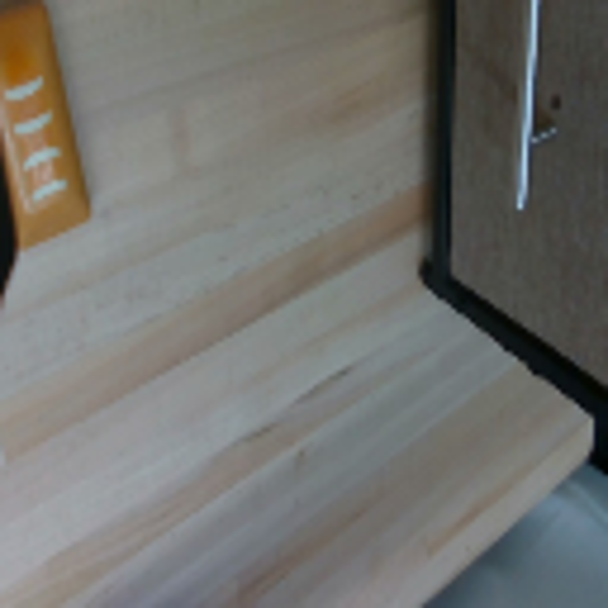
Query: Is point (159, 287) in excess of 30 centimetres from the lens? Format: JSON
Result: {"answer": true}
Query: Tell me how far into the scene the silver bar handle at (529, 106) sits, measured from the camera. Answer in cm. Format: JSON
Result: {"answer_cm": 41}
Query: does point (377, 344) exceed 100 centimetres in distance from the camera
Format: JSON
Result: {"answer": false}
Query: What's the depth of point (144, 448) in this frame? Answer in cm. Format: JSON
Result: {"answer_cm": 47}
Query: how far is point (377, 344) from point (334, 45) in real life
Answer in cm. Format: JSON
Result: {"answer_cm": 21}
